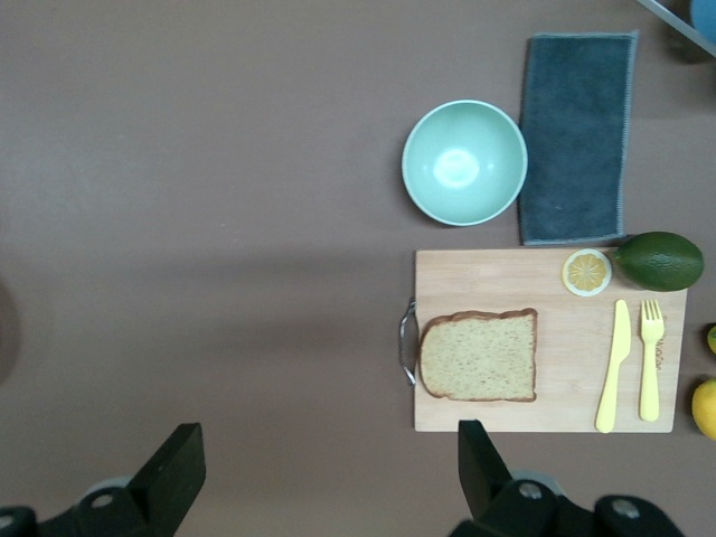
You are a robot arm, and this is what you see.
Relative to where the gripper currently aims, the blue bowl at (465, 150) lies 13.6 cm to the right and 15.8 cm up.
Relative to where the gripper currently aims, the wooden board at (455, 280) lies 13.1 cm to the right and 0.5 cm up.
The lateral move that lines the hand up with the bread is 15.5 cm to the right.
